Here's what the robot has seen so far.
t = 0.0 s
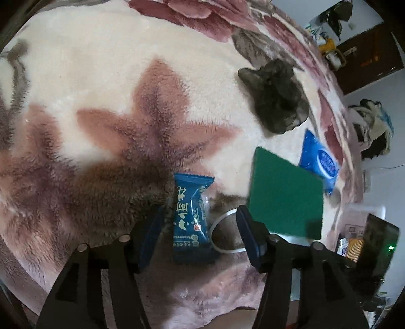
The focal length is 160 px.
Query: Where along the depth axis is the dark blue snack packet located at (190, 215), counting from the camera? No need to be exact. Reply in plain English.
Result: The depth is 12 centimeters.
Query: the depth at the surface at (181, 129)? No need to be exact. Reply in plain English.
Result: 15 centimeters from the camera.
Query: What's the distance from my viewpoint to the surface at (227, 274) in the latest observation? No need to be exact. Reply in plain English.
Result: That's 13 centimeters.
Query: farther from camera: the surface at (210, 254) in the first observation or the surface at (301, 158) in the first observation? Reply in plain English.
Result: The surface at (301, 158) in the first observation sits farther back.
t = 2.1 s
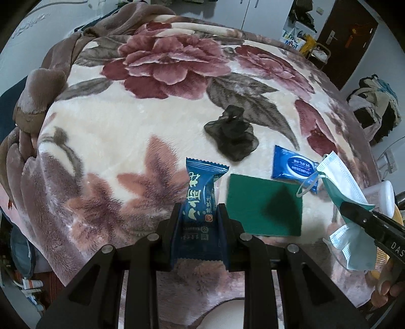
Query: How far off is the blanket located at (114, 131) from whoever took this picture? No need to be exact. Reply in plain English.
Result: It's roughly 28 centimeters from the lens.
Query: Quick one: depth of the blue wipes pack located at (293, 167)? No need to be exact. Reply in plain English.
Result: Somewhere near 27 centimeters.
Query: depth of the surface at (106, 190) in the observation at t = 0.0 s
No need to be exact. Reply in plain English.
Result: Looks like 10 centimeters.
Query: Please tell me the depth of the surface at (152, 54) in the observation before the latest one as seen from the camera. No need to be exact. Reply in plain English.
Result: It's roughly 14 centimeters from the lens.
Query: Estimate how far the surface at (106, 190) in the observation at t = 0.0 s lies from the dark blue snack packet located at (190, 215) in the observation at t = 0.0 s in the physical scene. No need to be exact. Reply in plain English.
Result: ~7 centimeters
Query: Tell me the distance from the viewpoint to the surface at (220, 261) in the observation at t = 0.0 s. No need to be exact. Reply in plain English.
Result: About 13 centimeters.
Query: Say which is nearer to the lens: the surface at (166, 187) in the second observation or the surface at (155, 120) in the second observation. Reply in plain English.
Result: Looks like the surface at (166, 187) in the second observation.
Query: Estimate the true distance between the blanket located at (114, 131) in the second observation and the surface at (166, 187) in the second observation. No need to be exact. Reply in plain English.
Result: It's about 16 centimeters.
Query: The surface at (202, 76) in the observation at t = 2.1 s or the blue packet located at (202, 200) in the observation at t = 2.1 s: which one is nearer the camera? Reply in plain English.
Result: The blue packet located at (202, 200) in the observation at t = 2.1 s.
